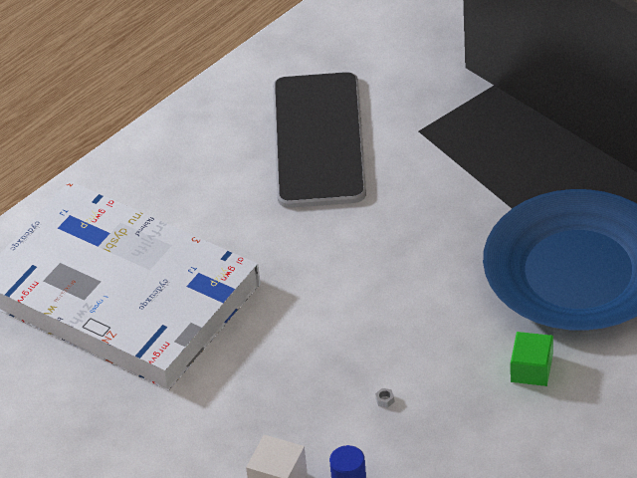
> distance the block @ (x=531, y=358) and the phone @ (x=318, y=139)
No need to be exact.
0.3 m
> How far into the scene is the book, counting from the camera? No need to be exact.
2.0 m
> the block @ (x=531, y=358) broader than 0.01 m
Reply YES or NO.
YES
